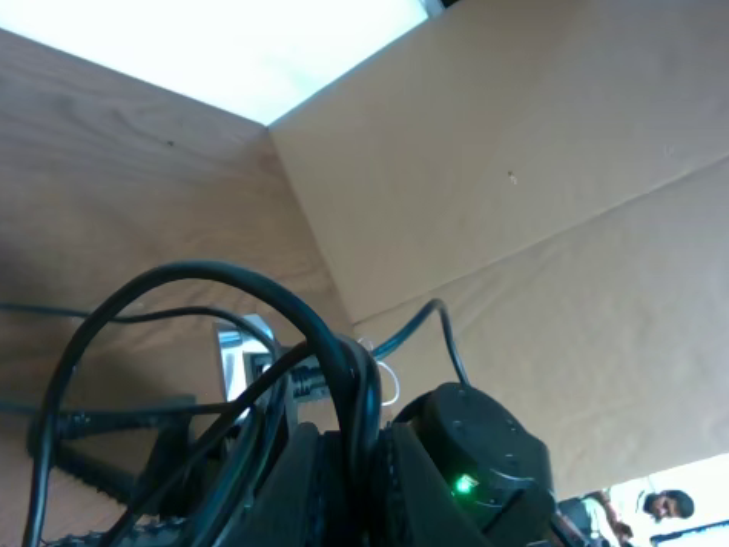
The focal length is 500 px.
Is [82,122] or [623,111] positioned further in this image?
[623,111]

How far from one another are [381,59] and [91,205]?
55.5 cm

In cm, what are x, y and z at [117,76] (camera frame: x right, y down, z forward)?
(-31.2, -24.9, 62.2)

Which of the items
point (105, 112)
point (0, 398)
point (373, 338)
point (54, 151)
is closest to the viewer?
point (0, 398)

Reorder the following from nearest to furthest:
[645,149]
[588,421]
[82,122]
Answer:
1. [82,122]
2. [645,149]
3. [588,421]

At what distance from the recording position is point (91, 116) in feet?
1.804

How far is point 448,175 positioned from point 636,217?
29.2cm

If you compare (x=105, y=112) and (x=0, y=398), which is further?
(x=105, y=112)

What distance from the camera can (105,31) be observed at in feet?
1.846

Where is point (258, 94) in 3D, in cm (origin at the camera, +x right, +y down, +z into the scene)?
(-17.8, -30.1, 83.6)

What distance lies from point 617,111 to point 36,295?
0.774 meters

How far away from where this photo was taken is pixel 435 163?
0.843 metres

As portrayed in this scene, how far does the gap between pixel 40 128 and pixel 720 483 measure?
3688mm

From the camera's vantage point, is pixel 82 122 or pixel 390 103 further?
pixel 390 103

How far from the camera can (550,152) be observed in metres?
0.779

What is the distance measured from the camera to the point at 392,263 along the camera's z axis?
88.9cm

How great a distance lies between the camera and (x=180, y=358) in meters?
0.516

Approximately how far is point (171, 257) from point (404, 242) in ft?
1.397

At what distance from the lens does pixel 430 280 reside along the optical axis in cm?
86.8

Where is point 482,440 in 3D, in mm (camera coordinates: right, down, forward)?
(52, 74, 220)

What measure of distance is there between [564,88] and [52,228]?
0.709 meters

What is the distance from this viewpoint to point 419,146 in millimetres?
849

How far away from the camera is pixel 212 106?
80.6 cm
